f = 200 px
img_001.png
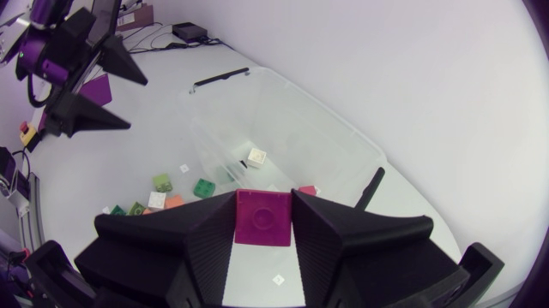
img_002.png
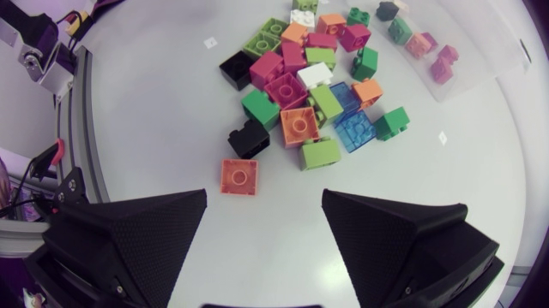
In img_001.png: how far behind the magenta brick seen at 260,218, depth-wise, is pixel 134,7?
72.4 centimetres
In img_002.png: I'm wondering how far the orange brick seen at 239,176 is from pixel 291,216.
6.3 centimetres
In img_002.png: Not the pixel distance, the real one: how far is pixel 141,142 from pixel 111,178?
6.9 centimetres
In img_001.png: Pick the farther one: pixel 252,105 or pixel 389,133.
Pixel 389,133
